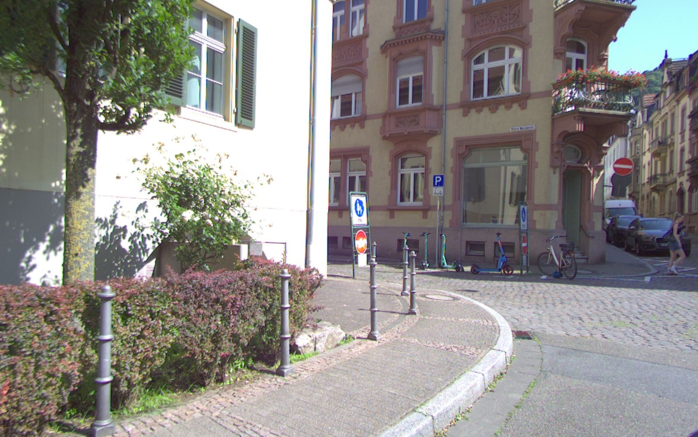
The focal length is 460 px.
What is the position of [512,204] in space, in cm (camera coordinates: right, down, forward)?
(770, -65, 2277)

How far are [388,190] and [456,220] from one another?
305cm

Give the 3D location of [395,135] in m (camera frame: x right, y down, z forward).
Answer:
(1.81, -3.19, 18.78)

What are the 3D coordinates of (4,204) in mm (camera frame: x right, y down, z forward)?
(-4020, -166, 5061)

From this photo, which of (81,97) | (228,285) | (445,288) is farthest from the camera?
(445,288)

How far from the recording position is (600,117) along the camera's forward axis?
1576 cm

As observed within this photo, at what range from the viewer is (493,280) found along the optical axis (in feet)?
40.9

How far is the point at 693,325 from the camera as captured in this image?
283 inches

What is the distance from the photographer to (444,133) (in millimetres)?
17996

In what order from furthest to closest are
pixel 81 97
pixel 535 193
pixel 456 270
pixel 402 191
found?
pixel 402 191
pixel 535 193
pixel 456 270
pixel 81 97

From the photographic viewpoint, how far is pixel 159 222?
498 cm

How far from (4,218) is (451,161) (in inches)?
598

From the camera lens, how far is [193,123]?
744 cm

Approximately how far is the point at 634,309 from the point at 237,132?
25.2 ft

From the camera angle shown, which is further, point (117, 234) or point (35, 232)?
point (117, 234)

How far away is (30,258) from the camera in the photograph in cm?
530

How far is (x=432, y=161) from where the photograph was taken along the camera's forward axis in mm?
18278

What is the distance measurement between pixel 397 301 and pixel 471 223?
10.8 metres

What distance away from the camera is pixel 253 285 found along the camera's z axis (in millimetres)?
3850

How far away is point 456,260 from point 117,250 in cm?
1093

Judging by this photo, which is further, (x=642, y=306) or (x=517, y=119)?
(x=517, y=119)

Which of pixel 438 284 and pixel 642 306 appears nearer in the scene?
pixel 642 306

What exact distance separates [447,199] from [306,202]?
9.08m
